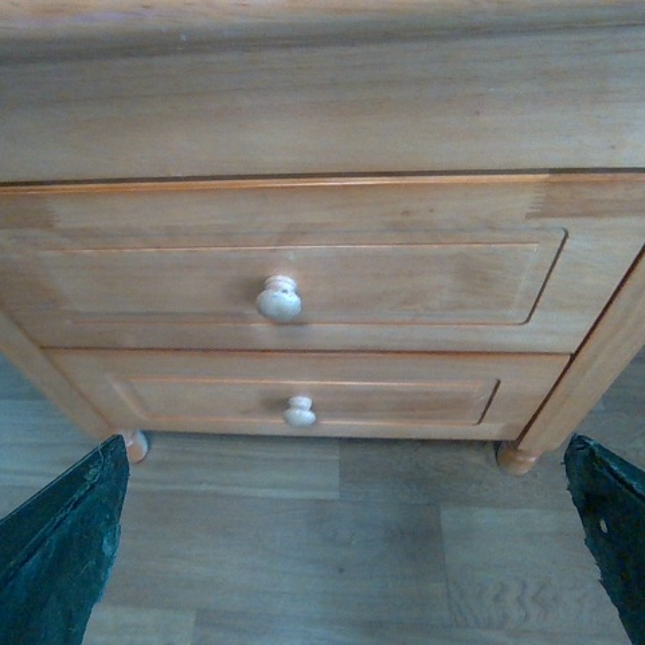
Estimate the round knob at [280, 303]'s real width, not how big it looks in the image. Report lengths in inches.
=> 0.9 inches.
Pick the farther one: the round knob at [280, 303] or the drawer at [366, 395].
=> The drawer.
